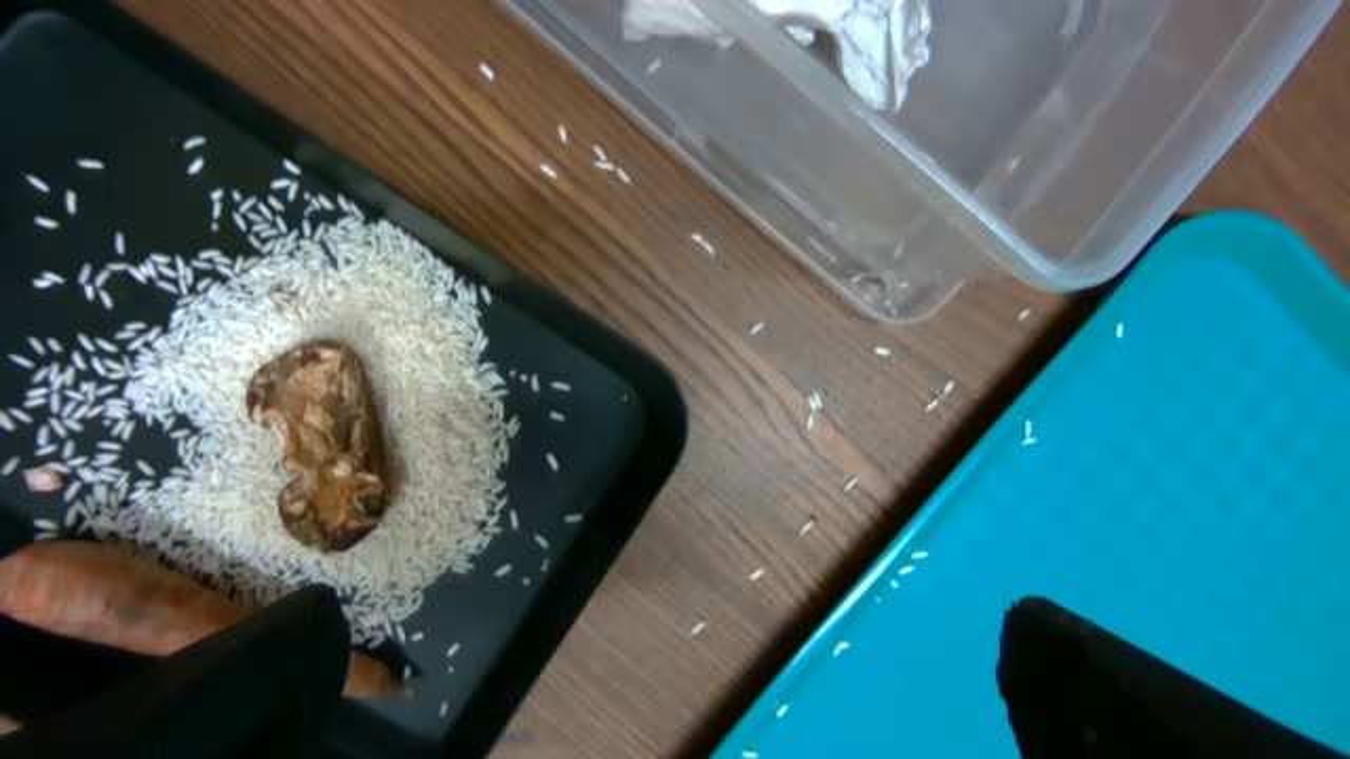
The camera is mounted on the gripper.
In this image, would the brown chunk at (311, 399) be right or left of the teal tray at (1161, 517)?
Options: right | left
left
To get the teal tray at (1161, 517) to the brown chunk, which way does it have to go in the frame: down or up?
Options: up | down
up
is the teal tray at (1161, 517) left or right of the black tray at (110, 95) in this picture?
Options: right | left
right
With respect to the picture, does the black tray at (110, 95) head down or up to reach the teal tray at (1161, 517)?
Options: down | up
down
